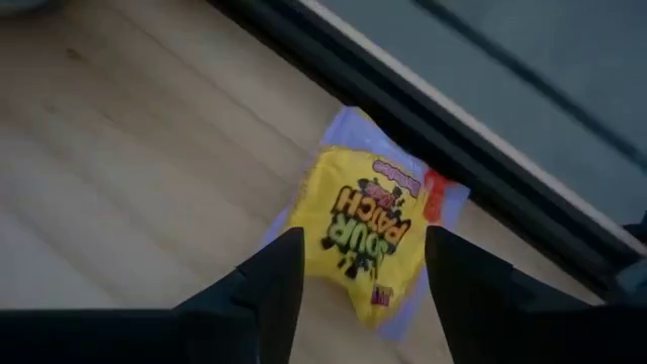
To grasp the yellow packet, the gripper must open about 6 cm.
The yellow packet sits 14 cm from the camera.
